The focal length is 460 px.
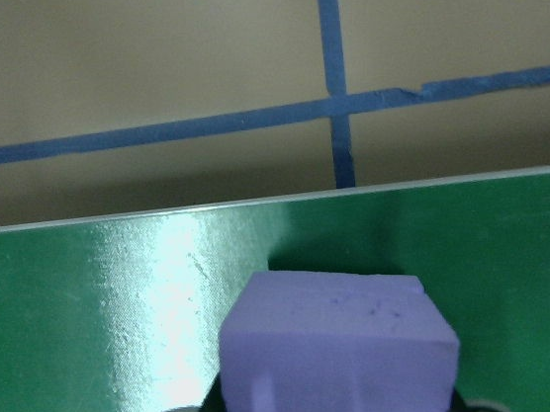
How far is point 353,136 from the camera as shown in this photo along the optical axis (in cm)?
23.9

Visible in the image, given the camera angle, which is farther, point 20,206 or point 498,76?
point 20,206

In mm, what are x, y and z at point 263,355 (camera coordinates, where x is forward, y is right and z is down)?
(129, -3, 42)

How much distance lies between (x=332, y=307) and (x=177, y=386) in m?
0.095

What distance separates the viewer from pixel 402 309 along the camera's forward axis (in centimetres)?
13.8

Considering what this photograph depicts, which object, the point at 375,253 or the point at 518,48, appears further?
the point at 518,48

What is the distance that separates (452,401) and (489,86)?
164 millimetres

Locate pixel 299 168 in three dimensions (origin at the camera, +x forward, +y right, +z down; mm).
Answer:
(246, 13, -20)

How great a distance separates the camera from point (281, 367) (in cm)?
12.9

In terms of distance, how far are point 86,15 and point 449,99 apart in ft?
0.667

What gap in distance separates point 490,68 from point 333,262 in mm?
130

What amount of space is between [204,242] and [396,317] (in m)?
0.086

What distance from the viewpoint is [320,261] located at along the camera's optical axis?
0.179 m

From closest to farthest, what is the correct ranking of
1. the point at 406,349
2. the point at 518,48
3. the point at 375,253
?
the point at 406,349
the point at 375,253
the point at 518,48

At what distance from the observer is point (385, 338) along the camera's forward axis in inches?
4.84

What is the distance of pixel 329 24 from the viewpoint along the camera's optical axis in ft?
0.770

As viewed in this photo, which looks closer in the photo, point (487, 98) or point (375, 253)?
point (375, 253)

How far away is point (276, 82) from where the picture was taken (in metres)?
0.243

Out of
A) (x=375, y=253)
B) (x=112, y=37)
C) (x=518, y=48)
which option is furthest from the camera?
(x=112, y=37)

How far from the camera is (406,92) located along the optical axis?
231 mm

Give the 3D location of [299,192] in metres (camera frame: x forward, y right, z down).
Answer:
(0.248, 0.013, -0.007)

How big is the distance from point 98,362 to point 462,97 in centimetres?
21.3

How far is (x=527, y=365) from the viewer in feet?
0.555
